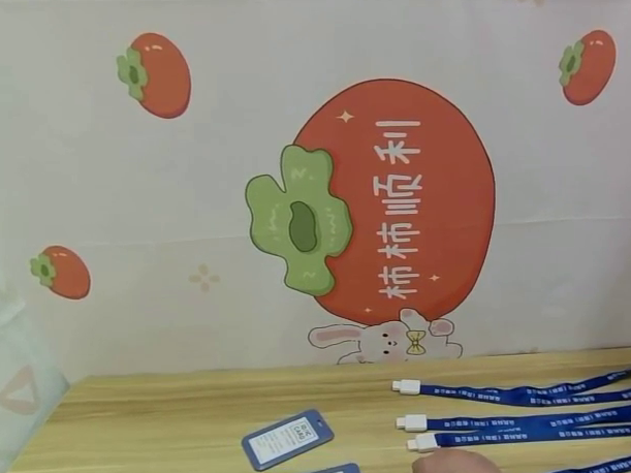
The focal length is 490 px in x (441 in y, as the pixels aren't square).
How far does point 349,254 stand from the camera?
2.271 ft

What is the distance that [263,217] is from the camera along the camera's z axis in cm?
67.3

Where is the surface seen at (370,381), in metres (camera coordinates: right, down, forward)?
(0.083, 0.248, 0.724)

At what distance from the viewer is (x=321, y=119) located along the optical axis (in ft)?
2.014

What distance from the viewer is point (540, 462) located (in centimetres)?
54.1

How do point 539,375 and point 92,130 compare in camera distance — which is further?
point 539,375

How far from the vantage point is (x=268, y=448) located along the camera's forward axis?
0.628 meters

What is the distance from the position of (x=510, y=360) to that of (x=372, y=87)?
51.0 centimetres

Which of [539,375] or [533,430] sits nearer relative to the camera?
[533,430]

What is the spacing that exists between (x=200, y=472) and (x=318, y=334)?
259mm

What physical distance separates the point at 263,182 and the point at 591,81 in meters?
0.439

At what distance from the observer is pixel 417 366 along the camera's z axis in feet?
2.456

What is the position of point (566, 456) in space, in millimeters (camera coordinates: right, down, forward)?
(313, 308, 544)

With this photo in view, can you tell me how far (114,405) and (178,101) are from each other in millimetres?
487

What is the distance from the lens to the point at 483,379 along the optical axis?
2.304 ft

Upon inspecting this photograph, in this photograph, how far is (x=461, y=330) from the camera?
738mm

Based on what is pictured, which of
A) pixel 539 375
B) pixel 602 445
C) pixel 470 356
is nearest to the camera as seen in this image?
pixel 602 445

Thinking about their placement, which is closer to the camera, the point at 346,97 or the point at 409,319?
the point at 346,97

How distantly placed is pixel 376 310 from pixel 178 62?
0.430 metres

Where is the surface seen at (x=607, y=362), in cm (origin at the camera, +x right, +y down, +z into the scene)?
(46.9, 22.5, 70.3)

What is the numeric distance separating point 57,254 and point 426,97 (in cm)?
53.3

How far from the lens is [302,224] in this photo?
67.4 cm

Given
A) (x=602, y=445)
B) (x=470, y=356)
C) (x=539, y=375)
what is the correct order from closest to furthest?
(x=602, y=445) → (x=539, y=375) → (x=470, y=356)
